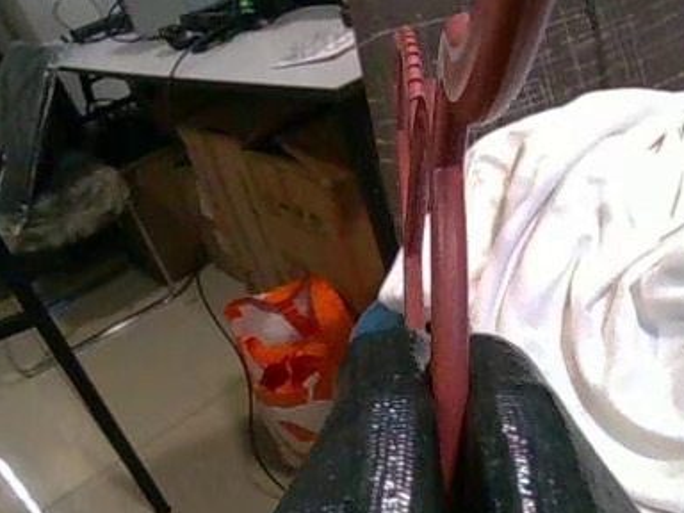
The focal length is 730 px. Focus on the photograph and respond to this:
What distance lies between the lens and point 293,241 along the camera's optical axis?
1298 mm

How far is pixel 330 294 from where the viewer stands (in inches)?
47.57

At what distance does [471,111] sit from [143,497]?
4.253 feet

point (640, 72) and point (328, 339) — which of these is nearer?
point (640, 72)

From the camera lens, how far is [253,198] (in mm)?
1354

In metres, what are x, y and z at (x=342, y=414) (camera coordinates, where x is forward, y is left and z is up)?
(0.073, 0.000, -0.016)

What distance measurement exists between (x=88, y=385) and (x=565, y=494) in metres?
1.057

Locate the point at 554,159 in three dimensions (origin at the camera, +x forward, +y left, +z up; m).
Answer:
(0.297, -0.086, 0.040)

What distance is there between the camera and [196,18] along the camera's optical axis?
132.1 cm

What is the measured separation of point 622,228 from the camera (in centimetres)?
26.2

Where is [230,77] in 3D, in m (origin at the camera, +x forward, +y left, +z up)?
(1.015, 0.154, 0.244)

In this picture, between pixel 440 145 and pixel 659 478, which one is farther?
pixel 659 478

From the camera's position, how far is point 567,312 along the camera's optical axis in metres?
0.251

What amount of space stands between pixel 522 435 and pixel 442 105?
0.112 ft

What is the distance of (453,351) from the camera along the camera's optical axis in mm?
76

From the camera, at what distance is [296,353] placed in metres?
1.147

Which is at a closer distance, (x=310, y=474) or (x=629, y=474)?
(x=310, y=474)

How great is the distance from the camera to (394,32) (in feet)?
1.808

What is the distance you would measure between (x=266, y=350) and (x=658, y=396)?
964 millimetres

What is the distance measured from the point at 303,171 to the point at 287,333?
0.866ft

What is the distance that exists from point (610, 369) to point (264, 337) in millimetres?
975

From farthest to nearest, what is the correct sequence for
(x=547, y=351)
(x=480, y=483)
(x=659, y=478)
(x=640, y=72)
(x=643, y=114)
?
1. (x=640, y=72)
2. (x=643, y=114)
3. (x=547, y=351)
4. (x=659, y=478)
5. (x=480, y=483)

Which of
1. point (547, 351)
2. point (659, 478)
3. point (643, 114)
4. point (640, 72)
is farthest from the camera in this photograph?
point (640, 72)
